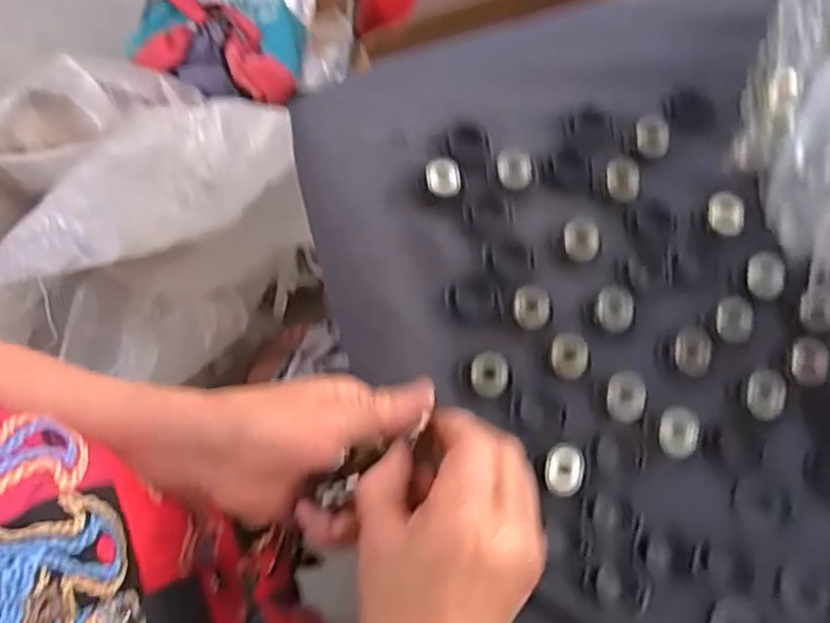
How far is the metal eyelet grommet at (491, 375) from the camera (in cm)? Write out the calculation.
Edge pixels: (489, 351), (489, 398)
Real size ~ 2.8 cm
Size in the image = 398 - 351 = 47 px
Focal length ~ 660 px
Depth = focal length * real size / size in the image = 660 * 2.8 / 47 = 39.3 cm
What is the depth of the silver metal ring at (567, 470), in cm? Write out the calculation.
Edge pixels: (564, 443), (564, 497)
Real size ~ 3.1 cm
Size in the image = 497 - 443 = 54 px
Depth = focal length * real size / size in the image = 660 * 3.1 / 54 = 37.9 cm
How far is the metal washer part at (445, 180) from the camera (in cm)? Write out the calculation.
Edge pixels: (443, 157), (443, 198)
Real size ~ 2.7 cm
Size in the image = 198 - 157 = 41 px
Depth = focal length * real size / size in the image = 660 * 2.7 / 41 = 43.5 cm
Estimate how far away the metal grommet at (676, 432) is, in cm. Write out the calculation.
Edge pixels: (679, 406), (679, 459)
Real size ~ 3.0 cm
Size in the image = 459 - 406 = 53 px
Depth = focal length * real size / size in the image = 660 * 3.0 / 53 = 37.4 cm
